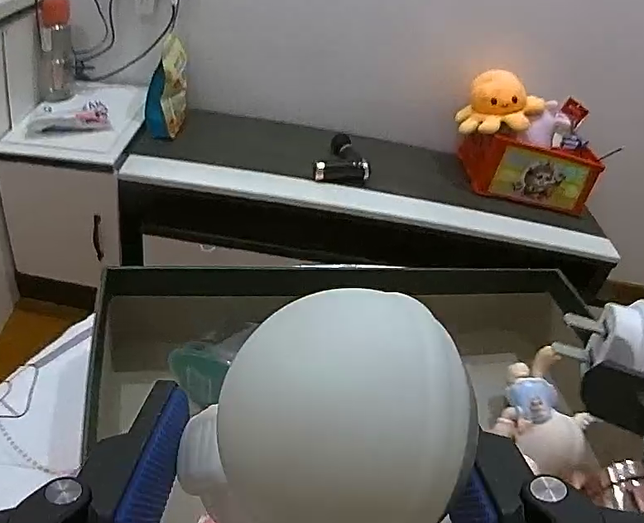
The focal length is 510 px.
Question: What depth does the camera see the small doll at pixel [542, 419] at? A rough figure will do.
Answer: 24 cm.

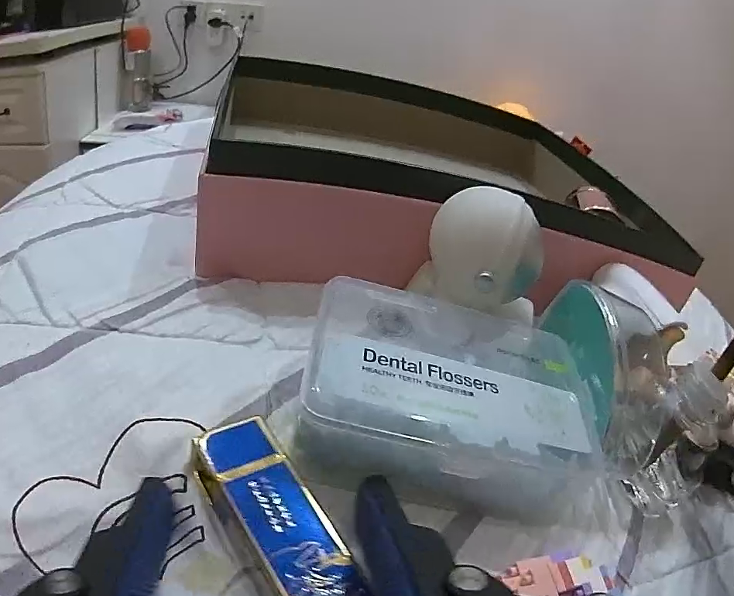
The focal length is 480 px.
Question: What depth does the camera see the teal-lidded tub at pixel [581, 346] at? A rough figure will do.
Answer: 15 cm.

